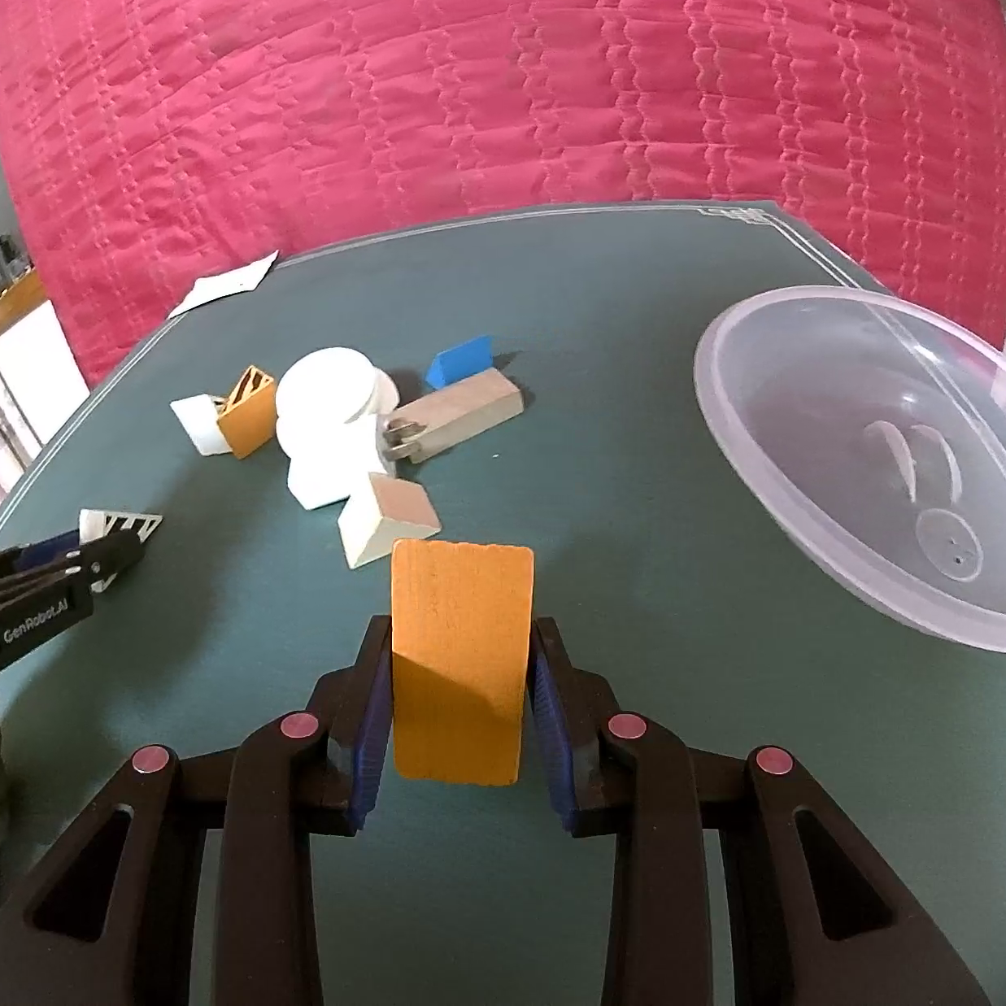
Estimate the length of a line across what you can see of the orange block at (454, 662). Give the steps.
Actual size ≈ 2.8 cm
Endpoints: (393, 658), (526, 667)
Apparent size = sqrt((526 - 393)^2 + (667 - 658)^2) = 133 px
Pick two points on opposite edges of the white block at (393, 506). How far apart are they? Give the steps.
Actual size ≈ 3.8 cm
Endpoints: (340, 530), (425, 493)
Apparent size = sqrt((425 - 340)^2 + (530 - 493)^2) = 93 px
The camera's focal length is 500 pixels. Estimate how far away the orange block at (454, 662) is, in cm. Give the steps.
Depth = focal length * actual size / apparent size = 500 * 2.8 / 133 = 10.5 cm
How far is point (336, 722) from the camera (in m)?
0.077
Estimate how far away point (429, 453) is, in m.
0.228
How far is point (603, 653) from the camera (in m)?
0.146
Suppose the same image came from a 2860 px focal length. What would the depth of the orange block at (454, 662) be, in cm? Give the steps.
Depth = focal length * actual size / apparent size = 2860 * 2.8 / 133 = 60.2 cm
